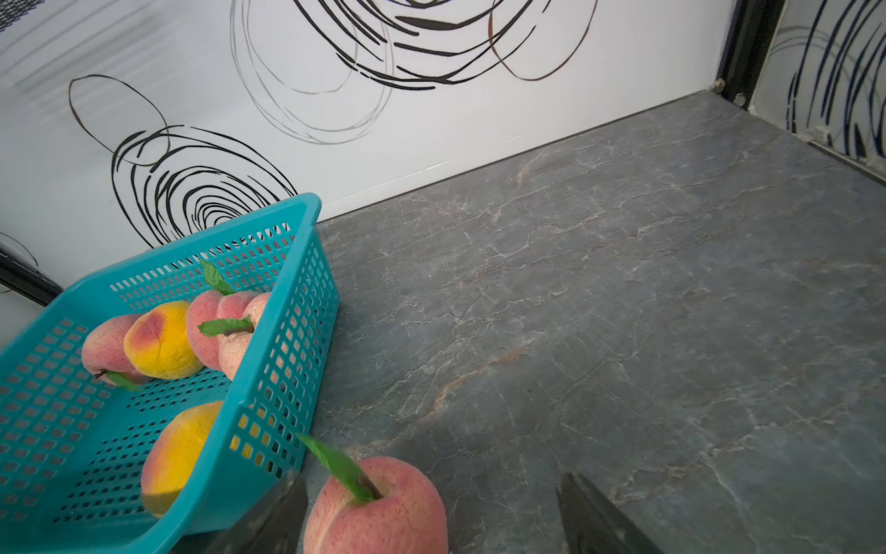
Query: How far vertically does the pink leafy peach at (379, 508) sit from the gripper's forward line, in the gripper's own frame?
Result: 6.6 centimeters down
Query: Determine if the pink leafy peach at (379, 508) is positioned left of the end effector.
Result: Yes
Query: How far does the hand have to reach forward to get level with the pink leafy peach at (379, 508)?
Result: 2.0 centimeters
